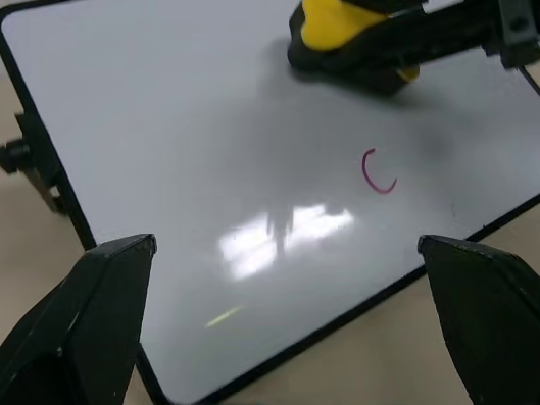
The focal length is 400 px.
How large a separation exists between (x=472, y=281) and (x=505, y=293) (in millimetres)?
11

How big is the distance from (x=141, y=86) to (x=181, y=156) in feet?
0.136

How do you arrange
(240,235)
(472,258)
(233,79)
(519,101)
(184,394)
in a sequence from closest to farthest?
(472,258) → (184,394) → (240,235) → (233,79) → (519,101)

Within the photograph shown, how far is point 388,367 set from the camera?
6.33 inches

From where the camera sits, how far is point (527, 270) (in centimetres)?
7.5

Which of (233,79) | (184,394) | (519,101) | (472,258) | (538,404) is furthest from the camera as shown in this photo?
(519,101)

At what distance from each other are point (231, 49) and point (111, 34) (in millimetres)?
59

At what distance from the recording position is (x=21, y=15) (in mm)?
189

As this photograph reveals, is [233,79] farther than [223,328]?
Yes

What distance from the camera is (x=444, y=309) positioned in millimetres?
94

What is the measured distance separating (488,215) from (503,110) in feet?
0.249

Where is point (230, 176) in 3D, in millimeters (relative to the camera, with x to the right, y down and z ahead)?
(-18, -11, 182)

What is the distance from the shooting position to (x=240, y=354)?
15.3cm

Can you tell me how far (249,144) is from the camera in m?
0.191

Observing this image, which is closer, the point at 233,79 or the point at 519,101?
the point at 233,79

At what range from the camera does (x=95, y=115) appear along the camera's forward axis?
178mm

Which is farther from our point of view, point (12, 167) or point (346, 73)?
point (346, 73)

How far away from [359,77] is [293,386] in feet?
0.501

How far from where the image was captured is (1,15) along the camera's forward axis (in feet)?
0.610

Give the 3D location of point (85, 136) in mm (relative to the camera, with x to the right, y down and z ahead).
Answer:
(-80, -29, 173)

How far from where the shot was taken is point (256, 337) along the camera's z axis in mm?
157

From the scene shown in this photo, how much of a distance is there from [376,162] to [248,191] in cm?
6.9

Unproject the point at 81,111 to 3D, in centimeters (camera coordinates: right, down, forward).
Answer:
(-8.4, -4.0, 17.7)
